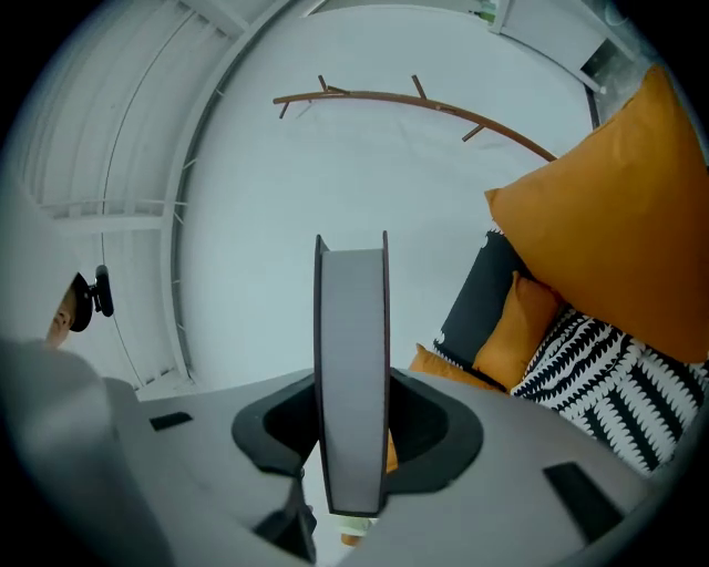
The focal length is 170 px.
Give me the range from the camera to the spot at column 414, row 166. 55.4 centimetres
Find the book and give the pixel. column 352, row 364
